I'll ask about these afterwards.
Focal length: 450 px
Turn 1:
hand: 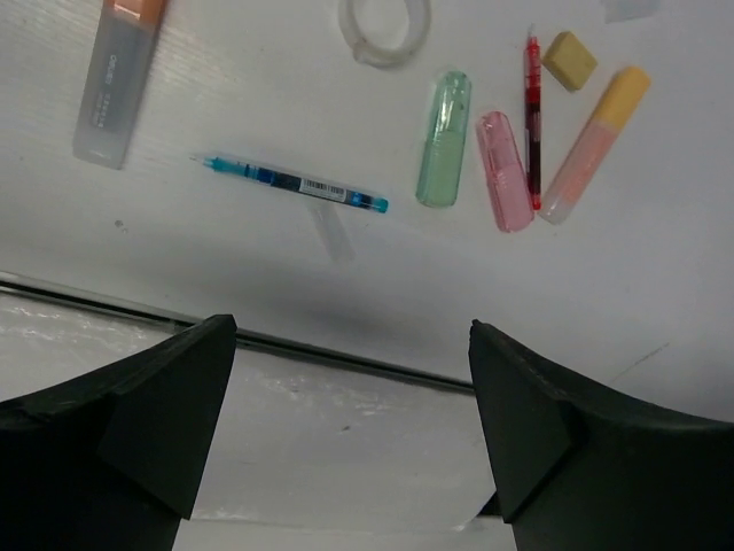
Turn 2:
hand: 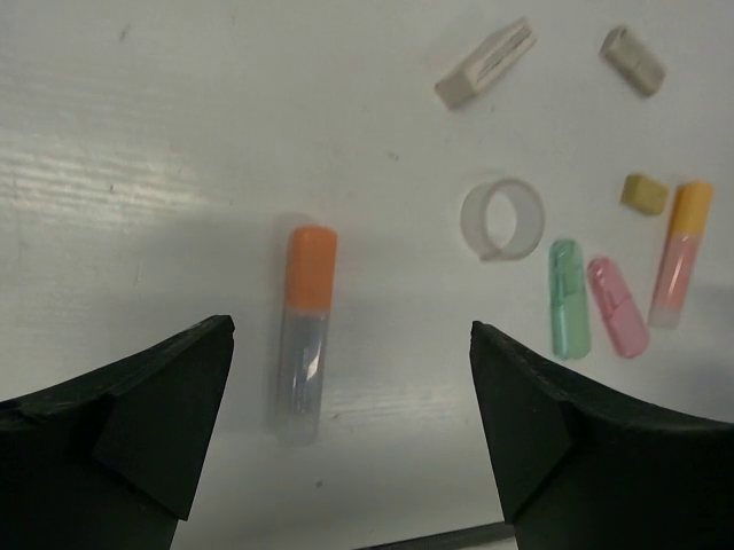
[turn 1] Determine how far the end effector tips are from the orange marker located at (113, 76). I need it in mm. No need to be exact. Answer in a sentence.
Measured from the fingertips, the orange marker located at (113, 76) is 194 millimeters away.

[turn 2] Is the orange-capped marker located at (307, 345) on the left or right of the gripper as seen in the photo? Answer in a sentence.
In the photo, the orange-capped marker located at (307, 345) is found to the left of the gripper.

